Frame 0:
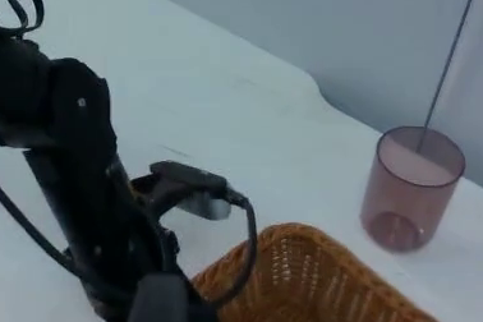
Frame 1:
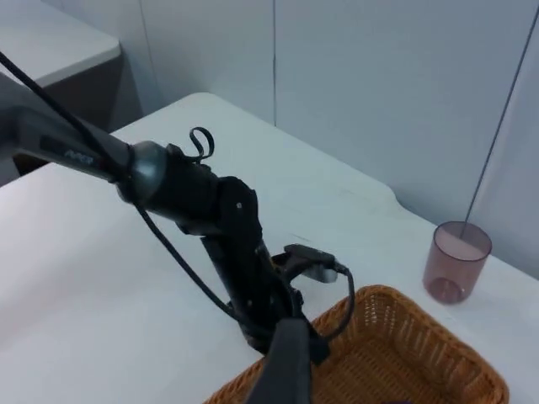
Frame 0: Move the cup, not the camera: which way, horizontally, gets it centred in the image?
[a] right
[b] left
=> b
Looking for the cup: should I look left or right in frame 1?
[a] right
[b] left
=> a
